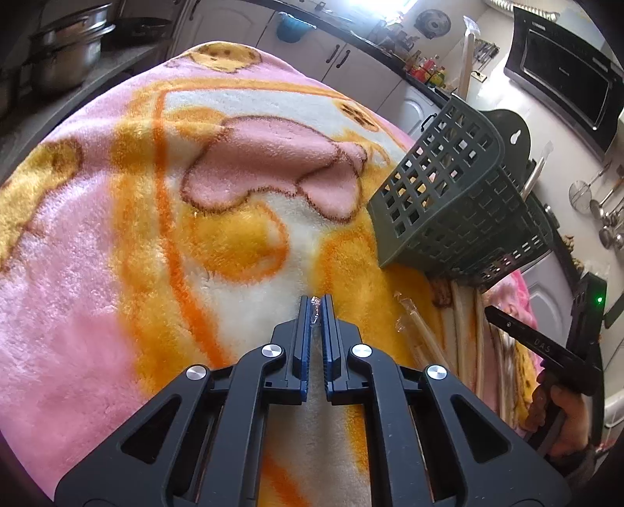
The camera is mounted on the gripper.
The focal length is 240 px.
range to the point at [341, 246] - 156 millimeters
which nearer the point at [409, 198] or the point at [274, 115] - the point at [409, 198]
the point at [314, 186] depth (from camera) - 176 millimeters
